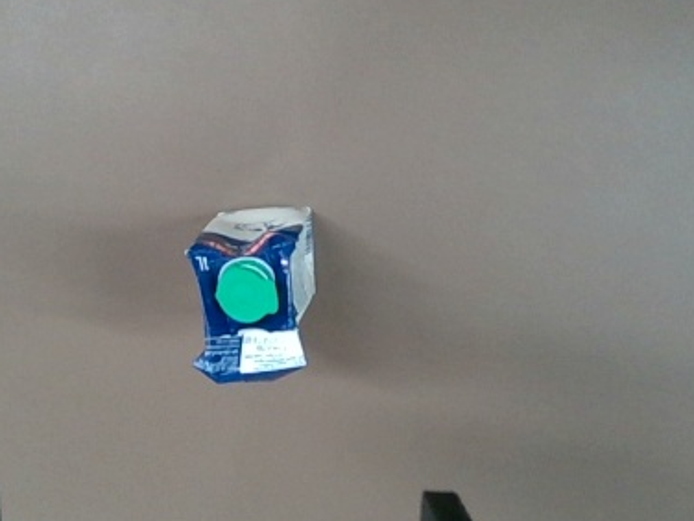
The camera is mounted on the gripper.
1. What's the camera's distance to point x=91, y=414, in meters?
Approximately 0.59 meters
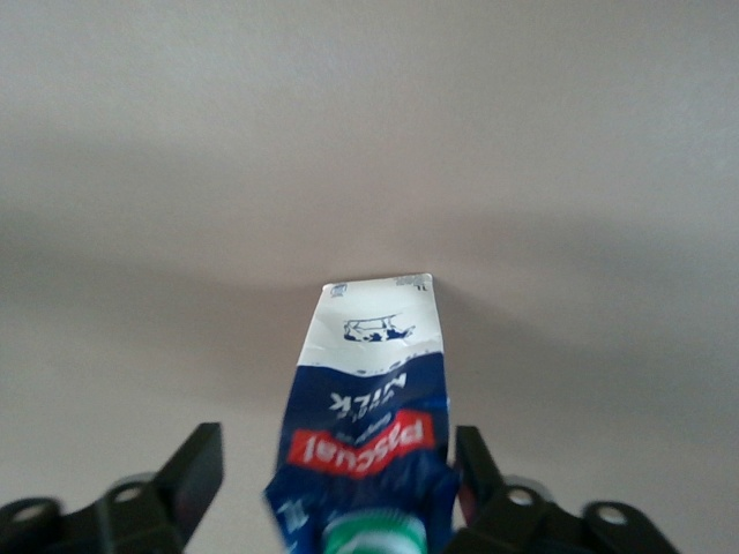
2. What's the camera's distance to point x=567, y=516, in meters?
Approximately 0.11 meters
